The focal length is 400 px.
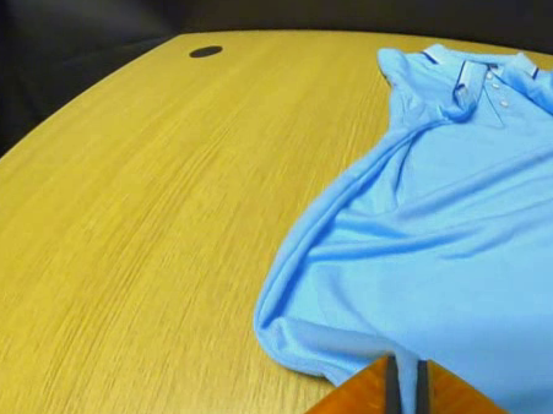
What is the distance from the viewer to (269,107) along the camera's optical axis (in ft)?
1.345

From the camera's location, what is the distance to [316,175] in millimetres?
306

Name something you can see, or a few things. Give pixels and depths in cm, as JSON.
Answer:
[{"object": "light blue shirt", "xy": [514, 252], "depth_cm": 21.0}, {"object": "worktop", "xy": [122, 216], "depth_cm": 30.3}]

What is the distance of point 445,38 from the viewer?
1.849 feet

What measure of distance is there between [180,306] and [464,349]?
164 mm

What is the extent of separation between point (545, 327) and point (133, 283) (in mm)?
254

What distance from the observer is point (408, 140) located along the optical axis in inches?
12.34

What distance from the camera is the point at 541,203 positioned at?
0.234m

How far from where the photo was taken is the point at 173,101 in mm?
461

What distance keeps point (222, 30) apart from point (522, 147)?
1.940 ft

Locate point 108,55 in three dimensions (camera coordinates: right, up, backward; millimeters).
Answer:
(-375, 334, -703)

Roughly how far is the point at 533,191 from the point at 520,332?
0.137m

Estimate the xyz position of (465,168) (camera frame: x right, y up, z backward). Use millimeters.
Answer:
(146, 35, -279)

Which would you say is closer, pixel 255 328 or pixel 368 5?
pixel 255 328

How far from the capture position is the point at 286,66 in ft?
1.644

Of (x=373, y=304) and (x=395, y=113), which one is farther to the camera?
(x=395, y=113)

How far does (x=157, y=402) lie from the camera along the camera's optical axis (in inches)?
7.14

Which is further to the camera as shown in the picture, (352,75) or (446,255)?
(352,75)
